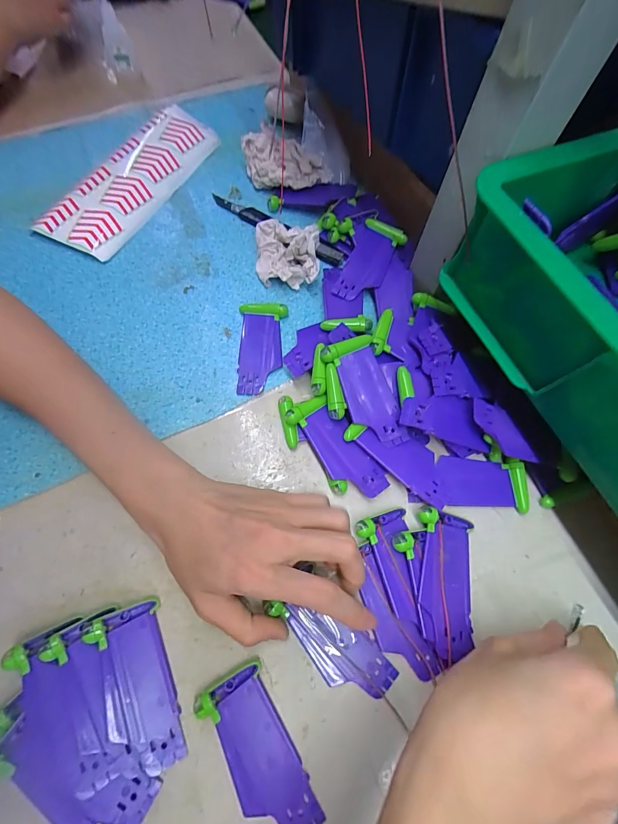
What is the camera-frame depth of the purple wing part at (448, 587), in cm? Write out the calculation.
Edges: (444, 513), (445, 668)
Real size across the line of sight ≈ 10.6 cm
Size in the image = √((445 − 444)² + (668 − 513)²) = 155 px
Focal length ≈ 350 px
Depth = focal length × real size ÷ size in the image = 350 × 10.6 ÷ 155 = 23.9 cm
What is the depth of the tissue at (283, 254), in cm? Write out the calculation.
Edges: (294, 226), (294, 290)
Real size across the line of sight ≈ 6.0 cm
Size in the image = 290 − 226 = 64 px
Depth = focal length × real size ÷ size in the image = 350 × 6.0 ÷ 64 = 32.8 cm
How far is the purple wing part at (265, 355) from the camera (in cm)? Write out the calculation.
Edges: (260, 303), (257, 395)
Real size across the line of sight ≈ 8.2 cm
Size in the image = √((260 − 257)² + (395 − 303)²) = 92 px
Depth = focal length × real size ÷ size in the image = 350 × 8.2 ÷ 92 = 31.2 cm
